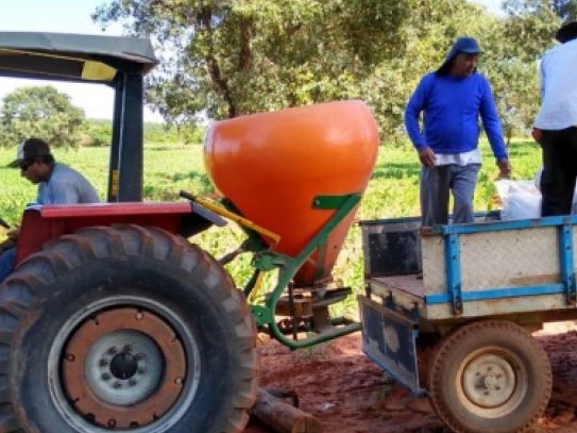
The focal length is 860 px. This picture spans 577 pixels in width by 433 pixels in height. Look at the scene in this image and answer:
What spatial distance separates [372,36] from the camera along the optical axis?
47.8 ft

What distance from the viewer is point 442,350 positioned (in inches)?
185

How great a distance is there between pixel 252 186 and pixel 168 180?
2550cm

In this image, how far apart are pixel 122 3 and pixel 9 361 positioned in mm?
12542

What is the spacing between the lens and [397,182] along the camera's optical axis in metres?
20.3

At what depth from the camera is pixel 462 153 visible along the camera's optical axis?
575 centimetres

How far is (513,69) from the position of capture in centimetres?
3488

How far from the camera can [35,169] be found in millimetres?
4831

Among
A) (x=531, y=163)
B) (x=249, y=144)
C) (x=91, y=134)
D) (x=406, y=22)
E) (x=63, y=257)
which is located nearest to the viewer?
(x=63, y=257)

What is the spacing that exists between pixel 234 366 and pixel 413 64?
41.4ft

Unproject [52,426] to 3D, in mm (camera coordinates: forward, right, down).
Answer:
(3792, -1041, 924)

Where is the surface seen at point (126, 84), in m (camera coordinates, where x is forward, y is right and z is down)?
(4.17, -0.79, -0.64)

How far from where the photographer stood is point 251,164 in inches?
180

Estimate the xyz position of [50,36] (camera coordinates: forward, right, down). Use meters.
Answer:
(3.95, -1.10, -0.83)

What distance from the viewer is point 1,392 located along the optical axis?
3673 millimetres

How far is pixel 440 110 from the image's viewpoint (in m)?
5.77

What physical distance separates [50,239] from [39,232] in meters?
0.08

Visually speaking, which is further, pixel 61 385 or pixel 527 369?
pixel 527 369

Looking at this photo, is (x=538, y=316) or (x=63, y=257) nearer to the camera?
(x=63, y=257)

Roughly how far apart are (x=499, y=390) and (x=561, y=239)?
90 cm

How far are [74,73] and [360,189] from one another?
66.7 inches

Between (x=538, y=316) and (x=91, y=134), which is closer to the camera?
(x=538, y=316)

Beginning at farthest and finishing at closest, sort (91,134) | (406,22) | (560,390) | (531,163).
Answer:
(91,134)
(531,163)
(406,22)
(560,390)
